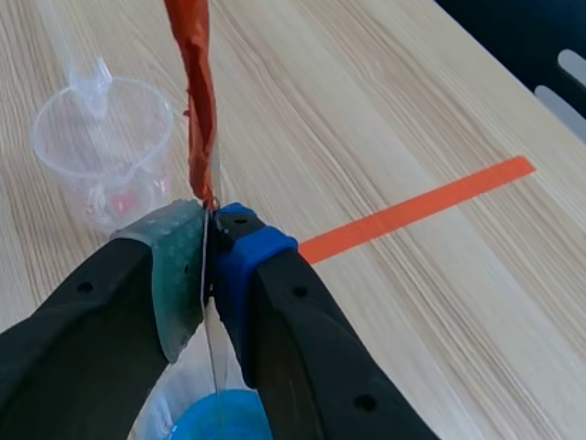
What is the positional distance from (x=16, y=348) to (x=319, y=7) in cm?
56.8

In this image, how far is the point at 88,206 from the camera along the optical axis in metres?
0.374

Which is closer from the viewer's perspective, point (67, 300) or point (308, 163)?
point (67, 300)

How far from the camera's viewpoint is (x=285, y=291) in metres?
0.090

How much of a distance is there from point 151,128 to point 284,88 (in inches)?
6.24

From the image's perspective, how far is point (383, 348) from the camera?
38.1 centimetres

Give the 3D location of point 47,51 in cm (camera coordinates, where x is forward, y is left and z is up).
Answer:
(52.0, 23.7, 16.3)

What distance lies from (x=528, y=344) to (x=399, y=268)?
10.0 cm

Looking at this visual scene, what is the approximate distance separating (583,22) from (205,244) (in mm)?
650

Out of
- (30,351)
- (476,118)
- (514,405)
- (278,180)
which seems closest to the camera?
(30,351)

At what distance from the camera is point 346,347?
7.6 cm

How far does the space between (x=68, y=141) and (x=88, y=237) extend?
0.075m

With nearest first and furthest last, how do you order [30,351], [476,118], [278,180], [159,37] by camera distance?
[30,351], [278,180], [476,118], [159,37]

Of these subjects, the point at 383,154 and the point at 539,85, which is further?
the point at 539,85

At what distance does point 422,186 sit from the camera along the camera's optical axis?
1.506ft

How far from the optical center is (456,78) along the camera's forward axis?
533 mm

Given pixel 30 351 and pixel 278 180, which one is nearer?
pixel 30 351

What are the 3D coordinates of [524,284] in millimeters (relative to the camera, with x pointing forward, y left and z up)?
(415, -169, -47)

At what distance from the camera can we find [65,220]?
0.418 metres

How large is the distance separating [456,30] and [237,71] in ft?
0.761

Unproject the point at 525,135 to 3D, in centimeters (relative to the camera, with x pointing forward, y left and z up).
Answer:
(49.8, -20.4, 7.4)

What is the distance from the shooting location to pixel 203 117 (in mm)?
105

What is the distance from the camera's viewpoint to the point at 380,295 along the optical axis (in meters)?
0.402
